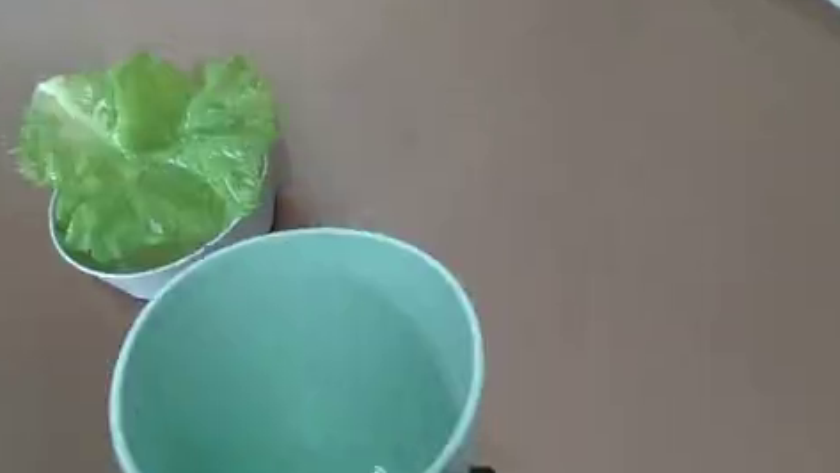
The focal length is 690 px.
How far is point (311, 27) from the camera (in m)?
0.470
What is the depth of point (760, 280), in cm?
30.0
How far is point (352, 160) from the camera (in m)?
0.392
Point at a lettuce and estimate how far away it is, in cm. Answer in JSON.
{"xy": [150, 148], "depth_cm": 35.7}
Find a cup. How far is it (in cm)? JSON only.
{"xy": [299, 379], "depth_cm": 17.0}
